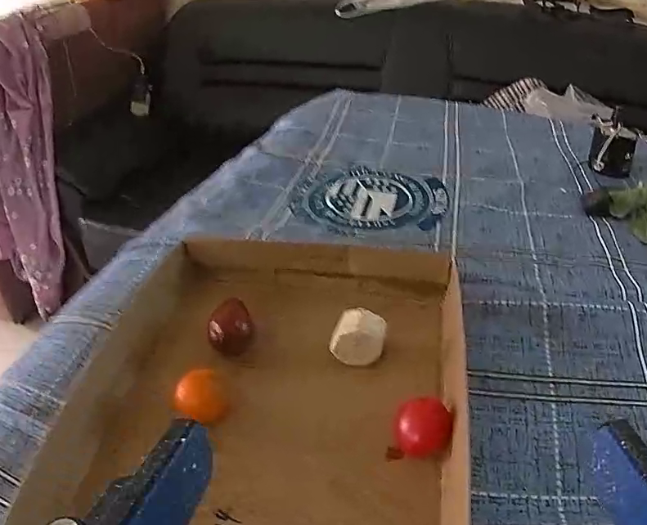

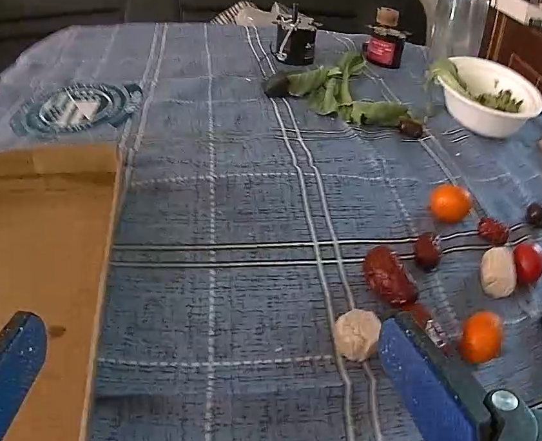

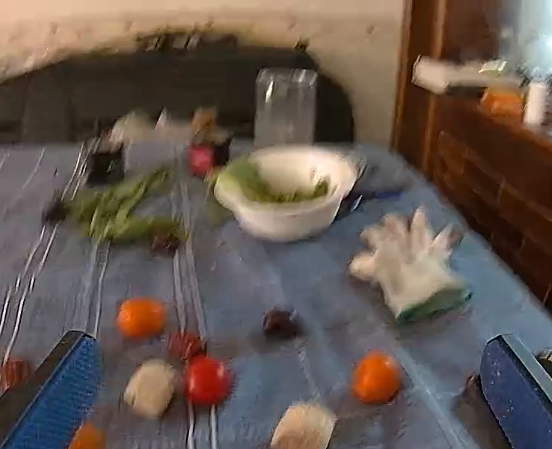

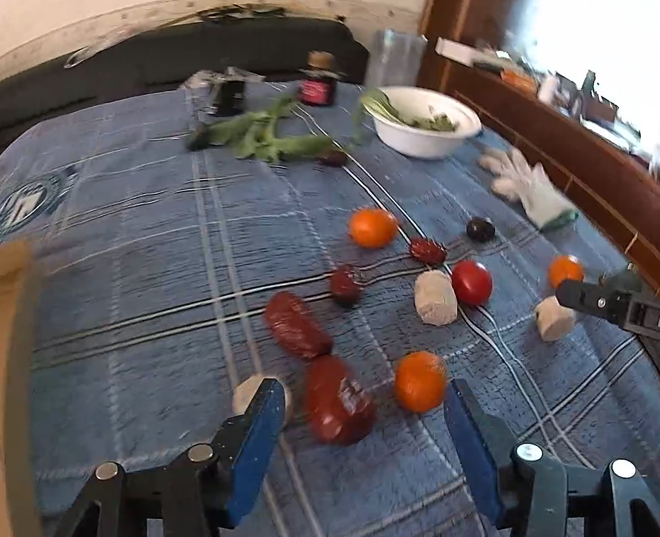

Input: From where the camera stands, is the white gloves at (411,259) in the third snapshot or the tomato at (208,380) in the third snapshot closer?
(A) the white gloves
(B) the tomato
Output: B
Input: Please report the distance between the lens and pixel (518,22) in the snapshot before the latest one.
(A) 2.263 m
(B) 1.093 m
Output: B
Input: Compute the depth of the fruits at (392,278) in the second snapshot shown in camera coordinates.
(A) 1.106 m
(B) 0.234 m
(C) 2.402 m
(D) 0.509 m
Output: B
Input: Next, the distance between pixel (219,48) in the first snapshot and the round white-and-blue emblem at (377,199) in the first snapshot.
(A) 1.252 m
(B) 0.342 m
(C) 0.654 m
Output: A
